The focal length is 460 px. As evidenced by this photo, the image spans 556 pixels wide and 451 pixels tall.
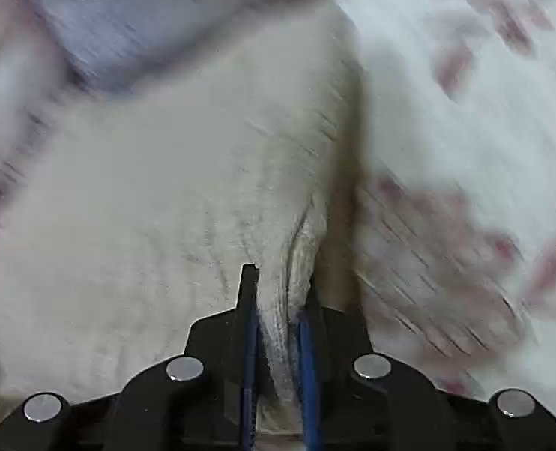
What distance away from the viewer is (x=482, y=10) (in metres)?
0.24

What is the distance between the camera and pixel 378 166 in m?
0.22

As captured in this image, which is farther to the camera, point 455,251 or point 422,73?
point 422,73

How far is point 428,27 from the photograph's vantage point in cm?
25.3

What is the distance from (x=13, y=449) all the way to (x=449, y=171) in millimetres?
193

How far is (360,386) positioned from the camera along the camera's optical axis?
3.14 inches

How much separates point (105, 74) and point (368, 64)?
236 millimetres

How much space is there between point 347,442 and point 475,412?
2.5 centimetres

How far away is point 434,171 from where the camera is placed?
202 millimetres

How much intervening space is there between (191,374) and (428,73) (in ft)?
0.70

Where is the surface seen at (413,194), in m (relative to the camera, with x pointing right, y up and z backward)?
(0.061, 0.013, -0.202)

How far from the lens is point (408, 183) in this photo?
0.677 feet

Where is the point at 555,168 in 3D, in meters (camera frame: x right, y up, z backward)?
(0.118, 0.021, -0.169)

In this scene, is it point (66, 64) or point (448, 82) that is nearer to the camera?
point (448, 82)

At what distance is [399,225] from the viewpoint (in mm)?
198

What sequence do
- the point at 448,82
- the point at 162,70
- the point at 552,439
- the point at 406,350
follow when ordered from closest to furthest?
the point at 552,439, the point at 406,350, the point at 448,82, the point at 162,70

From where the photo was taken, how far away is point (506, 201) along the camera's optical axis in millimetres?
175
